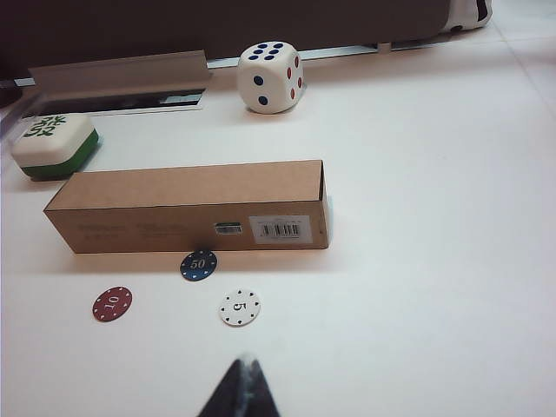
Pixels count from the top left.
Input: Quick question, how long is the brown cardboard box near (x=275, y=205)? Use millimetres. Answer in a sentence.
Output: Measured along its longest side, the brown cardboard box near (x=275, y=205) is about 292 mm.
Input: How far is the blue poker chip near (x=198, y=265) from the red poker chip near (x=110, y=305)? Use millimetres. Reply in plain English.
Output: Straight-line distance, the blue poker chip near (x=198, y=265) to the red poker chip near (x=110, y=305): 92 mm.
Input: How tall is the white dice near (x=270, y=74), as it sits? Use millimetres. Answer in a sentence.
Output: The white dice near (x=270, y=74) rises 81 mm from the table.
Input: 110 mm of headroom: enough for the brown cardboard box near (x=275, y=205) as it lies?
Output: yep
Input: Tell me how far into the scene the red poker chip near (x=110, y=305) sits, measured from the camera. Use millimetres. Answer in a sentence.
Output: The red poker chip near (x=110, y=305) appears at a camera distance of 392 mm.
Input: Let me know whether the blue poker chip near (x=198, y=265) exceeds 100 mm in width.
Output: nope
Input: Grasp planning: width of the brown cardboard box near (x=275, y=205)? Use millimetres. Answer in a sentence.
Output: The estimated width of the brown cardboard box near (x=275, y=205) is 89 mm.
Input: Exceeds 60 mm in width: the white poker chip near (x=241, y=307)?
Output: nope
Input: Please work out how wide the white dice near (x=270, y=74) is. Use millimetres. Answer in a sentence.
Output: In reality, the white dice near (x=270, y=74) is 103 mm wide.
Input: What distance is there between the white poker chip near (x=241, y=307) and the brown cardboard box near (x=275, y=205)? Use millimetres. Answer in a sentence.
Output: Measured point to point, the white poker chip near (x=241, y=307) and the brown cardboard box near (x=275, y=205) are 100 mm apart.
